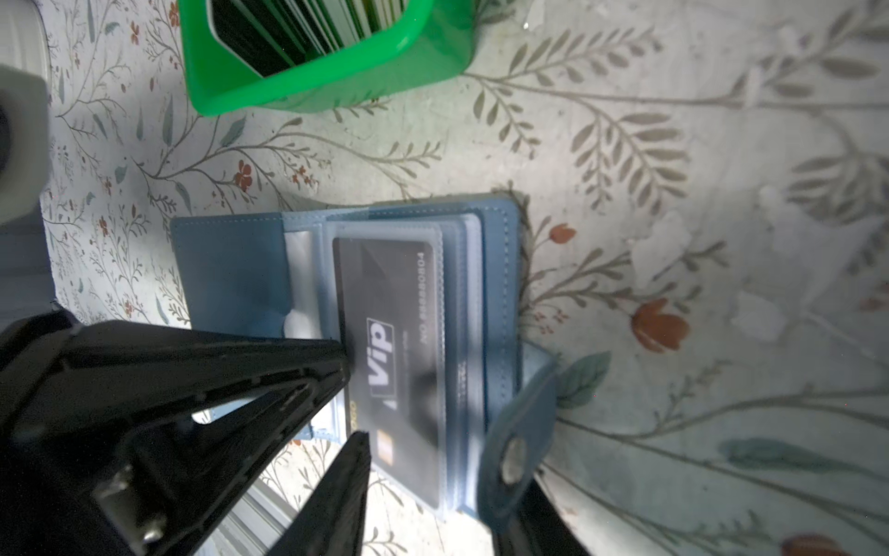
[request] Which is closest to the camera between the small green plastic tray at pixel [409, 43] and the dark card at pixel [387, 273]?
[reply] The small green plastic tray
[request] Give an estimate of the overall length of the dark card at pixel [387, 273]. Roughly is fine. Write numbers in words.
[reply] Nine centimetres
